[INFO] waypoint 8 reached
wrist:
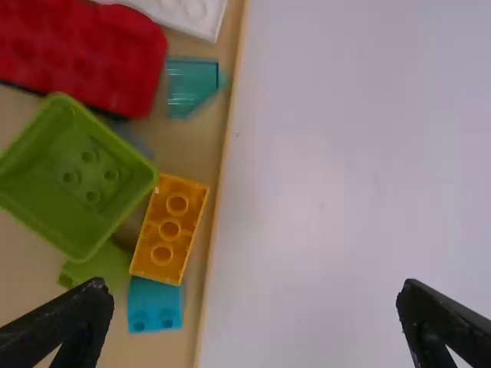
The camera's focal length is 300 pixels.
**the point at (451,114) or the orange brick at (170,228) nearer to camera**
The nearer one is the orange brick at (170,228).

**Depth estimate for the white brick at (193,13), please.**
About 7.1 in.

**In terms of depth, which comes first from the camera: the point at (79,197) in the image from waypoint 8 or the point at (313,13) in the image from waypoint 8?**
The nearer one is the point at (79,197) in the image from waypoint 8.

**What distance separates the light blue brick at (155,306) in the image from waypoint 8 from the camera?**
7.1 in or so.

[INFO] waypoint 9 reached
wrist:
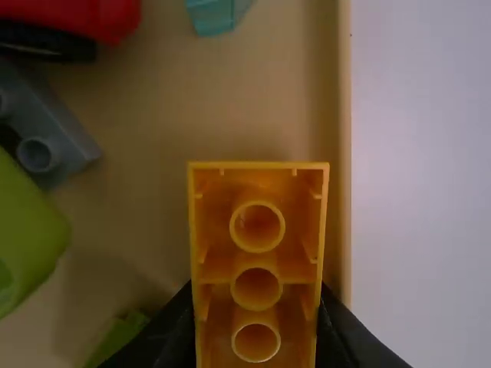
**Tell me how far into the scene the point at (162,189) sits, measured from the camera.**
It's about 3.7 in away.

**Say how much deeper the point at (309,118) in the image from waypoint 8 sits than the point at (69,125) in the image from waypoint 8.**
Just about 2.0 in.

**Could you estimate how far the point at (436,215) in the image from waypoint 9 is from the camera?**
Maybe 4.1 in.

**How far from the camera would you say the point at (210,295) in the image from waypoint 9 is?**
Depth: 3.2 in.

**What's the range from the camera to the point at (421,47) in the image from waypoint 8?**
About 8.5 in.

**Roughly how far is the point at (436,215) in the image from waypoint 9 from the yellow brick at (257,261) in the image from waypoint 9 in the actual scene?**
Roughly 2.7 in.

